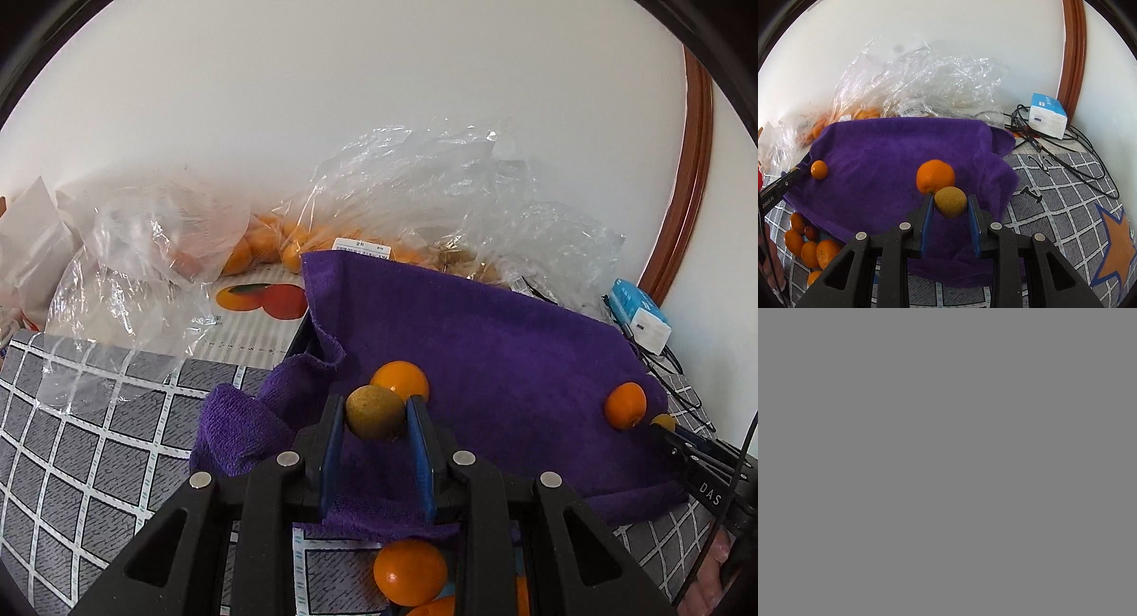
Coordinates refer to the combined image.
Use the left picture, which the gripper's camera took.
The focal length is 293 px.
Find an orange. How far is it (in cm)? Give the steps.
Position in the image: (403, 376)
Edges: (379, 367), (429, 393)
Apparent size = sqrt((429 - 379)**2 + (393 - 367)**2) = 56 px
Actual size ~ 3.1 cm
Distance from the camera = focal length * actual size / apparent size = 293 * 3.1 / 56 = 16.2 cm
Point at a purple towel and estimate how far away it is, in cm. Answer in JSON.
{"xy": [497, 350], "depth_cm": 23.5}
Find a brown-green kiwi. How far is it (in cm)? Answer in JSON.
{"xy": [374, 410], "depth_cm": 10.9}
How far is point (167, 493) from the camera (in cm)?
10.0
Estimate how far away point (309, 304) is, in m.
0.182
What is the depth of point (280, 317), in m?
0.228
